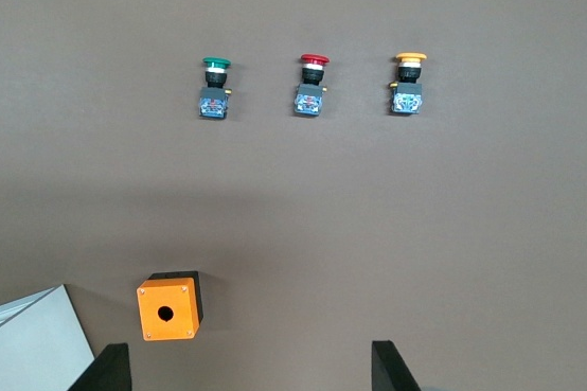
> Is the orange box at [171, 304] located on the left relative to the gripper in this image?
Yep
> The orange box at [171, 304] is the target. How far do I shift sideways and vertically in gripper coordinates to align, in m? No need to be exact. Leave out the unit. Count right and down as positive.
(-0.13, 0.13)
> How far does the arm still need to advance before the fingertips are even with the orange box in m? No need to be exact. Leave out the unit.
0.39
